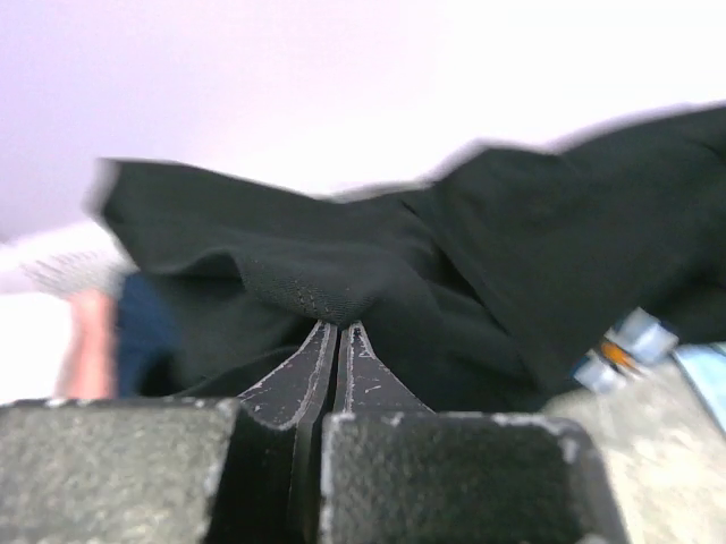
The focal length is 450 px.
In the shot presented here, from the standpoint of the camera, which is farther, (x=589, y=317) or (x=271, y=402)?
(x=589, y=317)

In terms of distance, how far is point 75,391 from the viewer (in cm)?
49.8

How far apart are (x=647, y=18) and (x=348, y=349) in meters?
0.82

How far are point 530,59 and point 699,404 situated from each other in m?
0.54

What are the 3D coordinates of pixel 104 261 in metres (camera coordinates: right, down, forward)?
(-0.348, -0.019, 0.598)

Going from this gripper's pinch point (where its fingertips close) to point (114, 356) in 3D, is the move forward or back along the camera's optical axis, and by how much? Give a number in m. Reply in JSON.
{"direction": "forward", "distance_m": 0.379}

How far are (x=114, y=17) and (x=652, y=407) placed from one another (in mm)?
794

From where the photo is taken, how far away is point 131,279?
59.1 centimetres

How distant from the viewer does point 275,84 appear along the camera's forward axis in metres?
0.59

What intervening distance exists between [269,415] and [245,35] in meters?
0.57

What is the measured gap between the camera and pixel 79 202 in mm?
645

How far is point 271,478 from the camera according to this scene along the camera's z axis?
0.05 m

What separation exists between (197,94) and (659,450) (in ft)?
2.40

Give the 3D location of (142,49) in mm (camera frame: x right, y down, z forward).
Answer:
(-254, -262, 509)

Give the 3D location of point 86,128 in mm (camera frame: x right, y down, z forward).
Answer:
(-351, -187, 562)

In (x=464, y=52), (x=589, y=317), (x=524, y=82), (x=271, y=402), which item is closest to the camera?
(x=271, y=402)

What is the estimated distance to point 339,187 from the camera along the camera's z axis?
787 mm

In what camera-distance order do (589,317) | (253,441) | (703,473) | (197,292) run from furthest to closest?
(703,473), (589,317), (197,292), (253,441)

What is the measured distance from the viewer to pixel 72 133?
0.56 meters

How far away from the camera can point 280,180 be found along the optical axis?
73.5 cm

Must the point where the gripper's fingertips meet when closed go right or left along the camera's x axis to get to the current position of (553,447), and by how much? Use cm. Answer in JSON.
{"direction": "right", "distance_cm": 2.0}

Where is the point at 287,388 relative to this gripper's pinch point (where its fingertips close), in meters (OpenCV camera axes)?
(-0.008, 0.004, -0.064)

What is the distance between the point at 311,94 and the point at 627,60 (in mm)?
531

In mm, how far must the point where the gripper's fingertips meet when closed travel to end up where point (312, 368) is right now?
53

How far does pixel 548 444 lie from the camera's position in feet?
0.10

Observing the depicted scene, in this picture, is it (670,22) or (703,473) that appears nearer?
(703,473)

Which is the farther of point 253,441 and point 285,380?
point 285,380
